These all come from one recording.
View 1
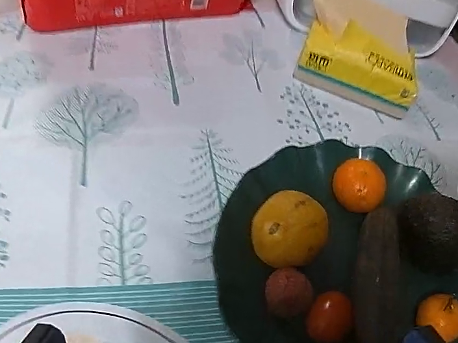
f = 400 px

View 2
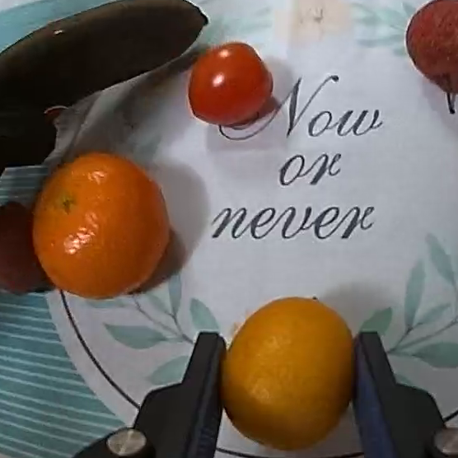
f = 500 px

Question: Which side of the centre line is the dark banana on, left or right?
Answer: Left

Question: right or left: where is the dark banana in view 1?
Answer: Right

